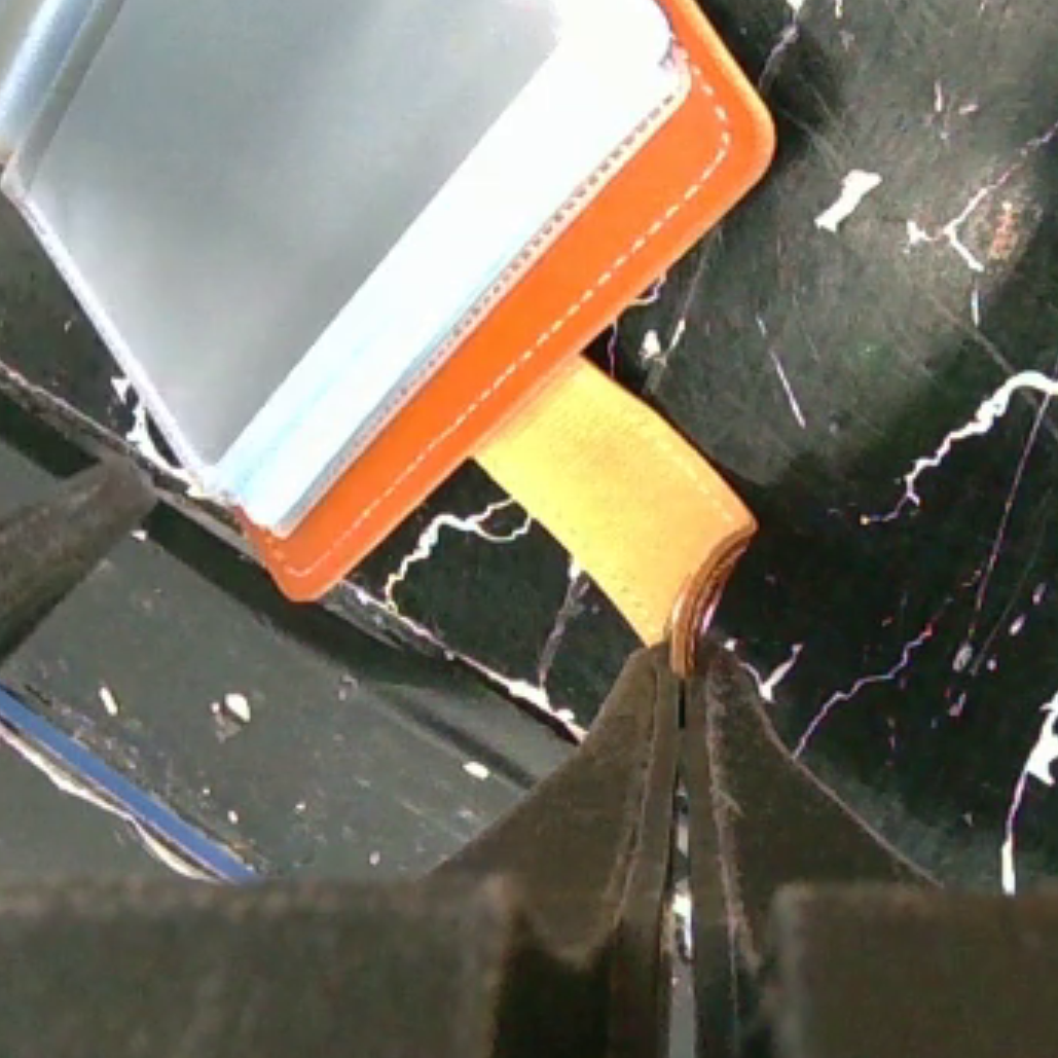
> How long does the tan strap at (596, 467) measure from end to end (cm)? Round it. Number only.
3
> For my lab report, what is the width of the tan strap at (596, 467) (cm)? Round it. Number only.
2
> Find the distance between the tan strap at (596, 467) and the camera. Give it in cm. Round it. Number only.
16
